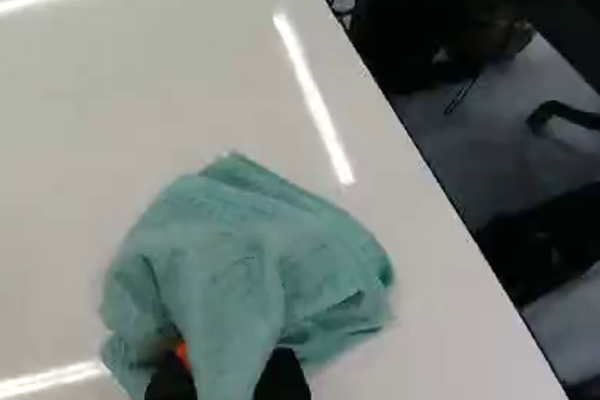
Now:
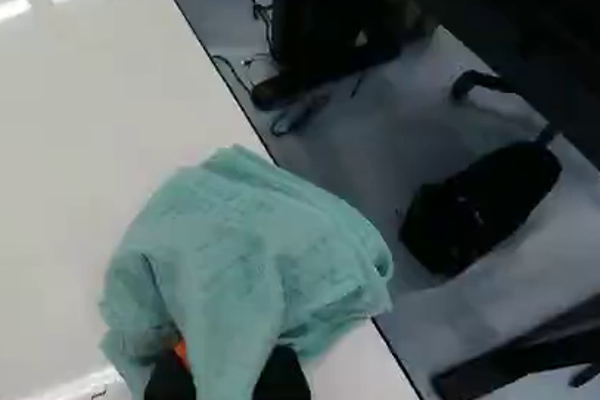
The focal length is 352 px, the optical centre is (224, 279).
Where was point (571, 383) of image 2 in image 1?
out of view
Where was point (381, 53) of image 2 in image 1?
[458, 72]
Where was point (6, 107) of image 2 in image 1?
[148, 92]
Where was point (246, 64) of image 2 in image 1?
hidden
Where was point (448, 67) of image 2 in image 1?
[527, 94]
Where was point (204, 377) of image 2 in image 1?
moved
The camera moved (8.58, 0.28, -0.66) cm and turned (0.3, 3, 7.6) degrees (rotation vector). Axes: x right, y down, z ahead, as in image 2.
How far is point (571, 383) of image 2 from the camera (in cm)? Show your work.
Same point in image 1: out of view, so can't triangulate
Depth ~ 89.6 cm
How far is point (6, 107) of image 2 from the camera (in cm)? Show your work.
Same point in image 1: (148, 92)
Lens distortion: small
Without the rotation = (148, 92) rotated by (-0.3, -3, -7.6) degrees = (104, 105)
Shift in x = 104 - 6 = 98 px
Pixels from centre = 104 - 224 = -120 px
Depth = (focal length * move right - pixels from centre * move ahead) / shift = (352 * 8.58 - (-120) * (-0.66)) / 98 = (3020.16 - 79.2) / 98 = 2940.96 / 98 = 30.0 cm
